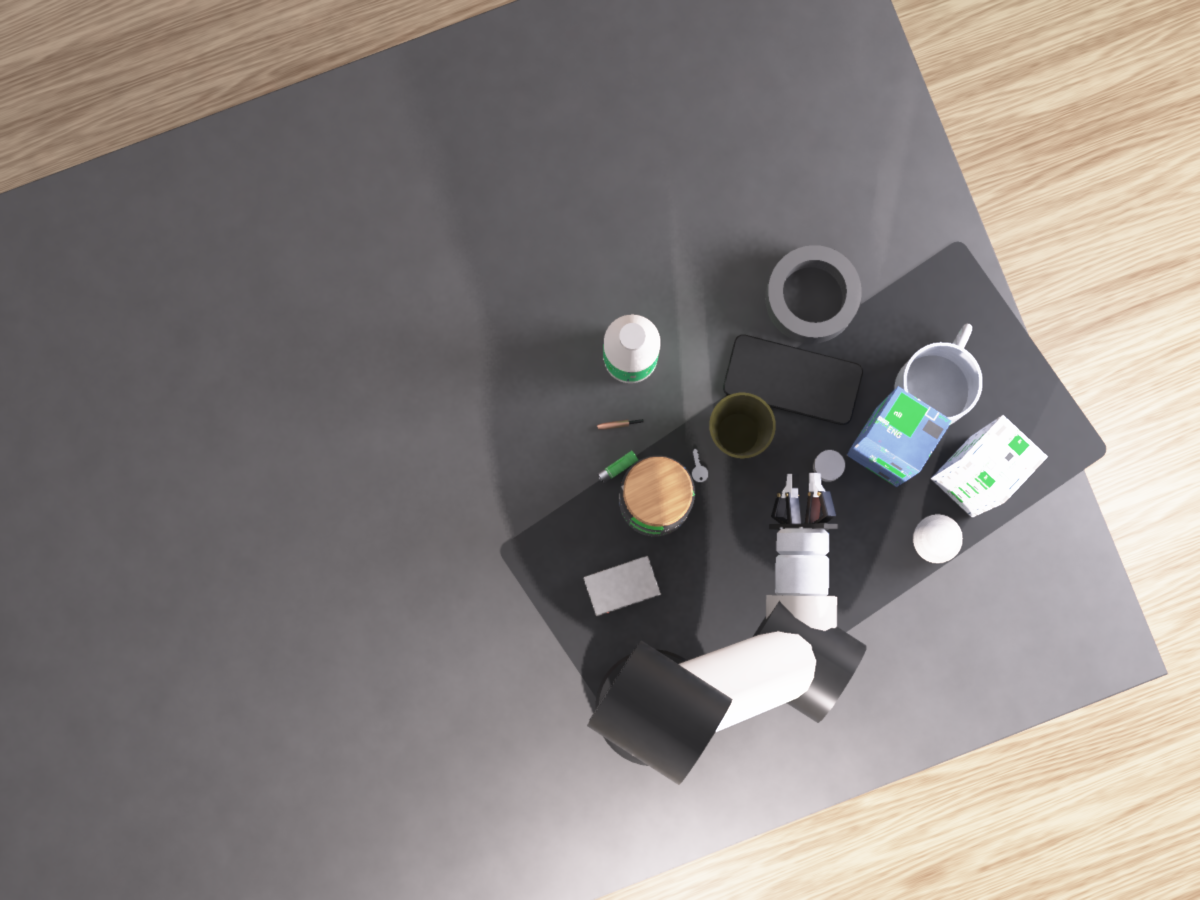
Camera-to-battery at pixel (617, 467) range in feet? Number only.
8.7
Guess how far the cup at pixel (742, 425) is from the lens. Measure in feet. Number only.
8.7
How much distance separates the camera from the plug at pixel (618, 424) in feet? Number only.
8.7
Which sits closer to the camera, the ball at pixel (937, 538) or pixel (1124, 449), in this frame?
ball at pixel (937, 538)
Estimate depth: pixel (961, 456). Measure in feet. Number only.
8.2
Next: pixel (1121, 385) or pixel (777, 583), which is closer to the camera?
pixel (777, 583)
